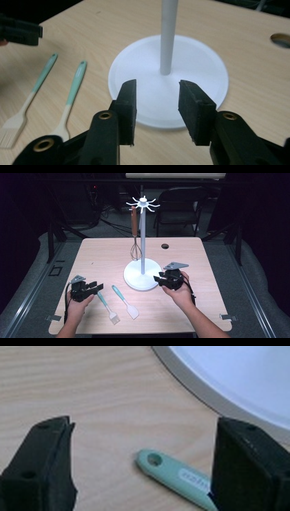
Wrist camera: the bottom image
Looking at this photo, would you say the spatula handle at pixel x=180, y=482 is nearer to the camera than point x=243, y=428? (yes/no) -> no
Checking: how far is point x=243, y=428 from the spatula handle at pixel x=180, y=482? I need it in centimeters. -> 8.7 cm
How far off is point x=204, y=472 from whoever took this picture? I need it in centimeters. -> 20.5 cm
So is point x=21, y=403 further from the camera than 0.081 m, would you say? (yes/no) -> yes
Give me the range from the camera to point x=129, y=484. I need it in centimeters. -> 18.5 cm
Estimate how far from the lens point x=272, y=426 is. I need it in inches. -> 9.2 in
